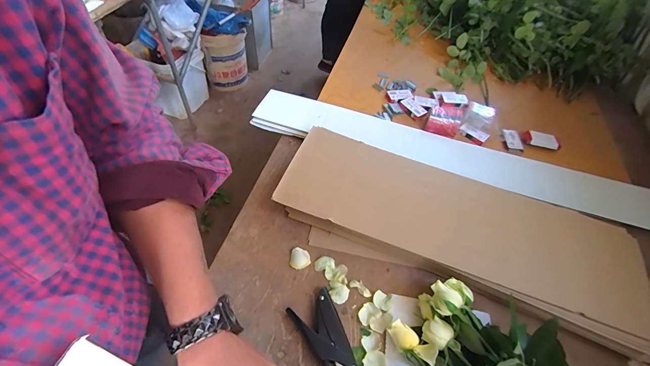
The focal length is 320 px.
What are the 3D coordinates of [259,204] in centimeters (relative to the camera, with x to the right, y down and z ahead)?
(-13.1, 4.3, 63.5)

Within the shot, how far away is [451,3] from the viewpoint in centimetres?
106.8

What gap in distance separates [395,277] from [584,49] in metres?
0.976

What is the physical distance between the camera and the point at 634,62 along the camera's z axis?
3.242 feet

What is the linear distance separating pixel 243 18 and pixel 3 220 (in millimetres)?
1754

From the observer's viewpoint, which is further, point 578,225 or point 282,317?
point 578,225

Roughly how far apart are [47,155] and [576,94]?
4.024 ft

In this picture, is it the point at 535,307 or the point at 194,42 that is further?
the point at 194,42

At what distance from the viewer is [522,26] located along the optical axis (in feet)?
3.184

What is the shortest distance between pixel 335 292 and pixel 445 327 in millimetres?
177

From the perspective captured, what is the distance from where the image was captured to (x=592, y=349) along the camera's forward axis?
526 millimetres

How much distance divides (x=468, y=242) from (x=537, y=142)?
43.3cm

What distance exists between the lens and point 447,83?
37.00 inches

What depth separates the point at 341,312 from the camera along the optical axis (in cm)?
53.0

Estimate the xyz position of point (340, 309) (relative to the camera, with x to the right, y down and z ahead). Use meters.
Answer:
(0.026, 0.211, 0.533)

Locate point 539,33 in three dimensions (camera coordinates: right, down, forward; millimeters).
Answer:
(657, -458, 977)

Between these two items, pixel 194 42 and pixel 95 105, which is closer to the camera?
pixel 95 105

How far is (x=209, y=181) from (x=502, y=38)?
1.091m

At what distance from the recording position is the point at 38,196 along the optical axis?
18.5 centimetres

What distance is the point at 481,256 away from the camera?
1.817 ft

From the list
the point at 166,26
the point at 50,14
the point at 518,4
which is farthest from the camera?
the point at 166,26

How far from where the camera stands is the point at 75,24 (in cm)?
22.1

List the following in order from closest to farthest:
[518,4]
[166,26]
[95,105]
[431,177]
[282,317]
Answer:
[95,105], [282,317], [431,177], [518,4], [166,26]
